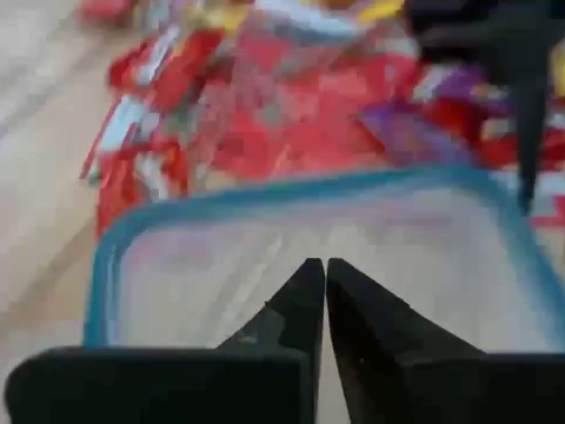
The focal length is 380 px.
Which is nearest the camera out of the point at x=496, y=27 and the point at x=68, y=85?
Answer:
The point at x=496, y=27 is closer to the camera.
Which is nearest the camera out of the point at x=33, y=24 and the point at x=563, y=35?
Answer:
The point at x=563, y=35 is closer to the camera.
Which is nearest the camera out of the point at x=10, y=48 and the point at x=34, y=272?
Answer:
The point at x=34, y=272 is closer to the camera.
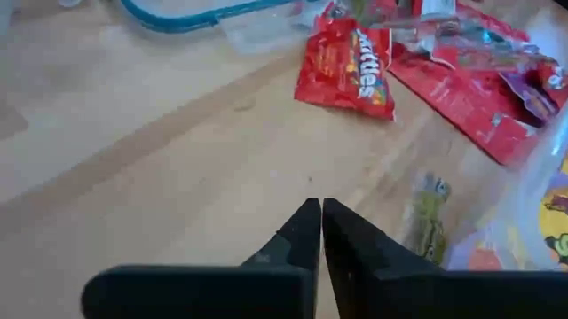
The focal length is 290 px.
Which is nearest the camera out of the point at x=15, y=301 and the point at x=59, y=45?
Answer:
The point at x=15, y=301 is closer to the camera.
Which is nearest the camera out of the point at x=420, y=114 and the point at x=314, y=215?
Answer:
The point at x=314, y=215 is closer to the camera.
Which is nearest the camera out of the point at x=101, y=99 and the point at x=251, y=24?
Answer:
The point at x=101, y=99 is closer to the camera.
